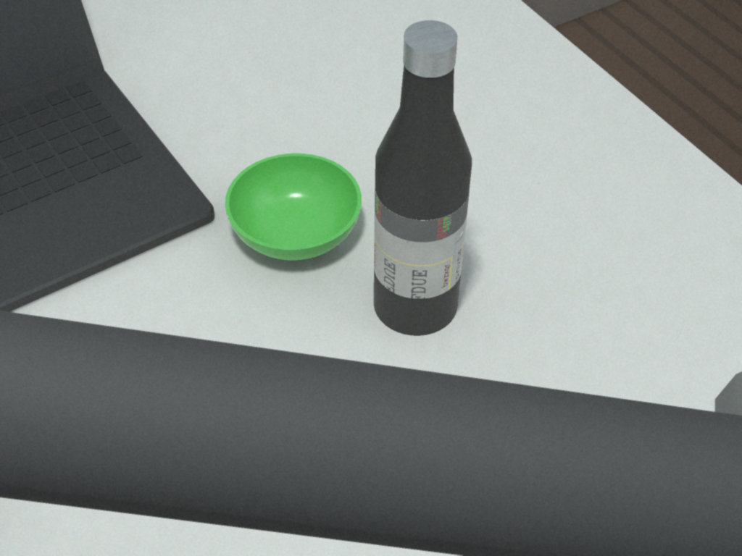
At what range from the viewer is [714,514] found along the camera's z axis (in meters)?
0.34

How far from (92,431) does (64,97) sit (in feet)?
2.16

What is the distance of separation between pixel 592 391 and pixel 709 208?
20.5cm

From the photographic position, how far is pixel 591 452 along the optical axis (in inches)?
13.25

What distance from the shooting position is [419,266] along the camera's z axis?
2.382 feet

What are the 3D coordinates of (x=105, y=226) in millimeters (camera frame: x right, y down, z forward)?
(-196, -38, 831)

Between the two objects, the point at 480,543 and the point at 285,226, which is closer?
the point at 480,543

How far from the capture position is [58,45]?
92.7 centimetres

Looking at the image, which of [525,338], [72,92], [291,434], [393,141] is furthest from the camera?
[72,92]

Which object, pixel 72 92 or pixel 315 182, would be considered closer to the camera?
pixel 315 182

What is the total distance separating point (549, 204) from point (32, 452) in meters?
0.60

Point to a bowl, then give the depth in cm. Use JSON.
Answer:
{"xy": [293, 205], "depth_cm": 85.8}

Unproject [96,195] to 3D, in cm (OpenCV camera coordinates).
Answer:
(-20.7, -6.2, 85.3)

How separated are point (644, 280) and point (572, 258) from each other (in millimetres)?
54

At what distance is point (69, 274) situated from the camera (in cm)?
80.1

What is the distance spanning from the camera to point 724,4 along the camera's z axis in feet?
7.07

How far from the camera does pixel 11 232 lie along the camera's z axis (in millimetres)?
827

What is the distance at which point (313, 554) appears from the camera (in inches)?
26.43
